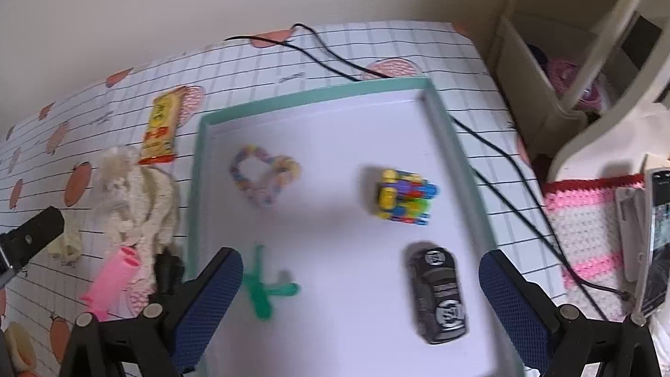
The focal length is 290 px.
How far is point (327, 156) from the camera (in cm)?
25.5
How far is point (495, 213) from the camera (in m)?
0.230
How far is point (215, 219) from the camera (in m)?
0.228
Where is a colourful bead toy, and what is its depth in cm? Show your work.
Pixel: (403, 194)
Edges: (377, 192), (430, 201)
Size in the image = sqrt((430 - 377)^2 + (201 - 192)^2) = 54 px
Actual size: about 4.0 cm
Depth = focal length * actual size / size in the image = 290 * 4.0 / 54 = 21.5 cm
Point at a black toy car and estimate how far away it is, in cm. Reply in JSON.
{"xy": [442, 320], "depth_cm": 16.2}
